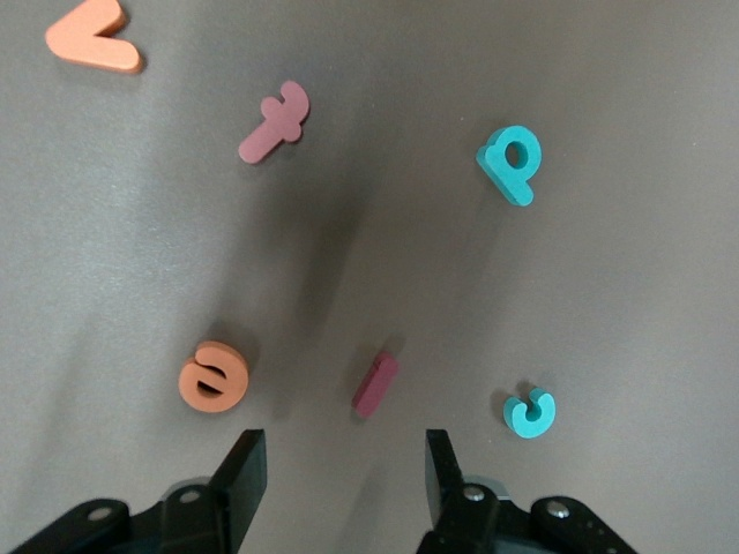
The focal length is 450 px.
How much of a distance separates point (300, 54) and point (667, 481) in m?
0.299

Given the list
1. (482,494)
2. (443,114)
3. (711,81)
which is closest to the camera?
(482,494)

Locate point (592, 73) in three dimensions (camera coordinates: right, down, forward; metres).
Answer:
(0.101, -0.096, 0.203)

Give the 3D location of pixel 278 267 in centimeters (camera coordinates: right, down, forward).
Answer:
(-3.8, -0.6, 17.8)

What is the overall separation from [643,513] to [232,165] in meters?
0.290

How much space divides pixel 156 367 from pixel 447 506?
0.121m

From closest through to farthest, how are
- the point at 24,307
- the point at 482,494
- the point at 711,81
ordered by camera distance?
the point at 482,494
the point at 24,307
the point at 711,81

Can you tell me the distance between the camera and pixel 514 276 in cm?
20.9

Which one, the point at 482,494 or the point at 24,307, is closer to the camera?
the point at 482,494

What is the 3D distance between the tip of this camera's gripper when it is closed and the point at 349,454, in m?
0.039

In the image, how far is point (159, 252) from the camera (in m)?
0.166

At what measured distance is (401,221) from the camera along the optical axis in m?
0.189

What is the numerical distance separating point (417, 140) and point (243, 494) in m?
0.145

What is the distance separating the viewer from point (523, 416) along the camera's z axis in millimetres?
215

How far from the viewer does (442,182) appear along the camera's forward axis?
0.629 feet

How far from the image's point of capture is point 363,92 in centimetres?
17.6

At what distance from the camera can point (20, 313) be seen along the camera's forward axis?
0.513 ft

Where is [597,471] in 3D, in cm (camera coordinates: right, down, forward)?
(12.3, 10.4, 24.3)

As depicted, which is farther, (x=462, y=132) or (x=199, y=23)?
(x=462, y=132)

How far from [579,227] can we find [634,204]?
3.4 centimetres

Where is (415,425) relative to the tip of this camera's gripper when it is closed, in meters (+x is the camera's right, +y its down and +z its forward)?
(0.030, 0.004, 0.043)

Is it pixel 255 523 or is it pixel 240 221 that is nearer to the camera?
pixel 240 221

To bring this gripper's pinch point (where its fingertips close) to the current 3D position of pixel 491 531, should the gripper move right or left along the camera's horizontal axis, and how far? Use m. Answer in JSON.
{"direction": "right", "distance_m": 0.037}

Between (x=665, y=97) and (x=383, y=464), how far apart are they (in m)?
0.222

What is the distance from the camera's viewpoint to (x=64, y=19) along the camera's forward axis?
0.462 ft

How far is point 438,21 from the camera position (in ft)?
0.590

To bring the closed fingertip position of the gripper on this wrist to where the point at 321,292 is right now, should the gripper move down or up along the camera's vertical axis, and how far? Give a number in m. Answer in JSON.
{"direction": "up", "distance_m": 0.058}
